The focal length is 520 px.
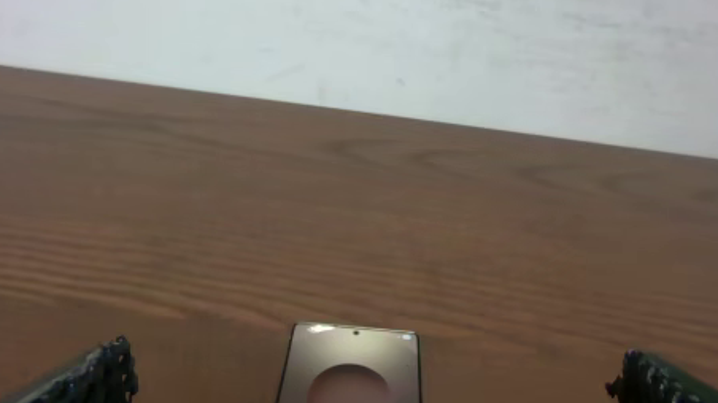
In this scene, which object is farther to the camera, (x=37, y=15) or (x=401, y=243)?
(x=37, y=15)

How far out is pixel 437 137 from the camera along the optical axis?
584 mm

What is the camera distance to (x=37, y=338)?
299 millimetres

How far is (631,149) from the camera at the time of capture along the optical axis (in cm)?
61.7

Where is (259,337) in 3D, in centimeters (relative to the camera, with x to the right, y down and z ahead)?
(-6.0, 8.2, 31.6)

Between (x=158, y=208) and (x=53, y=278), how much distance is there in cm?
9.4

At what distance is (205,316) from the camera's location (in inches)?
12.83

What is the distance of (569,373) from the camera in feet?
1.027

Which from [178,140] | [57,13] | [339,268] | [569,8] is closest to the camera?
[339,268]

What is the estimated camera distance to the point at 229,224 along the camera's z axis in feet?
1.336

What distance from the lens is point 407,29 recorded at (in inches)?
22.38

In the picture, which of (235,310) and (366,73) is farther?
(366,73)

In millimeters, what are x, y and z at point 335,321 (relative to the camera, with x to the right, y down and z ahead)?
(-14, 77, 332)

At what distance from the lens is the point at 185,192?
437 mm

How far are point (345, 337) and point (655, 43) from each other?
1.632 ft

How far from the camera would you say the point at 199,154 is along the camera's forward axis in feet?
1.620

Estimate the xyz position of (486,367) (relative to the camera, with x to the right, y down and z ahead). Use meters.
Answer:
(0.078, 0.101, 0.312)

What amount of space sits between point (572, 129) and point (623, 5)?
150 mm

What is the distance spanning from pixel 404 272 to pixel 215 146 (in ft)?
0.787

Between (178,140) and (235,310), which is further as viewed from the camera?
(178,140)

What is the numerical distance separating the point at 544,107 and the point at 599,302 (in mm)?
305

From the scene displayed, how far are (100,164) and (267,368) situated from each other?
0.271 metres

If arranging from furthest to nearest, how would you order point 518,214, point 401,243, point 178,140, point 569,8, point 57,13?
1. point 57,13
2. point 569,8
3. point 178,140
4. point 518,214
5. point 401,243
